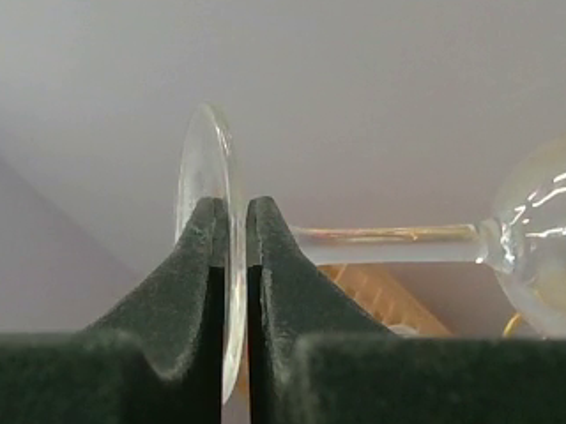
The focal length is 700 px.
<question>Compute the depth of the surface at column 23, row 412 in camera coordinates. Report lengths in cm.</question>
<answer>3.3 centimeters</answer>
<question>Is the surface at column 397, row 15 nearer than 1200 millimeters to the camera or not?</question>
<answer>yes</answer>
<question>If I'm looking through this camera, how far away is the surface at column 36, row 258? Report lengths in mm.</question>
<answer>985 millimeters</answer>
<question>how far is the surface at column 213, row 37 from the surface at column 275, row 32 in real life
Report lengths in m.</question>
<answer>0.070 meters</answer>
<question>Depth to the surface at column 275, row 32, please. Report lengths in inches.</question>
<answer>26.9 inches</answer>
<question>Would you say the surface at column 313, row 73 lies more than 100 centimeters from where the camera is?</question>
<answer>no</answer>
